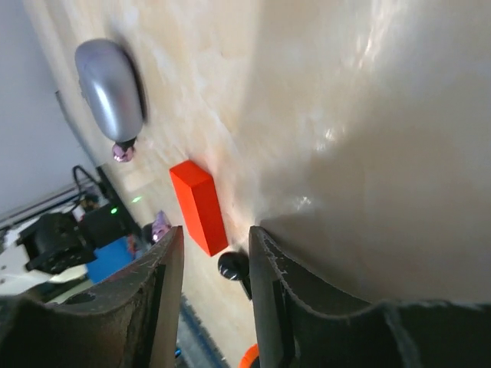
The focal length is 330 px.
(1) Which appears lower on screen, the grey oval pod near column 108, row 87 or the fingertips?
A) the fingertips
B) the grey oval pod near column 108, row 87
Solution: A
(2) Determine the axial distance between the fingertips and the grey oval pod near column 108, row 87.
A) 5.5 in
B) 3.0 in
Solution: B
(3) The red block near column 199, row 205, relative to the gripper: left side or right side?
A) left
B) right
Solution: A
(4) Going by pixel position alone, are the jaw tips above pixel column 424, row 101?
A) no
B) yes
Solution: A
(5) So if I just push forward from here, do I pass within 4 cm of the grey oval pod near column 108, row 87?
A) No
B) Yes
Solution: A
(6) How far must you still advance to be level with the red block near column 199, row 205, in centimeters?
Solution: 2.2 cm
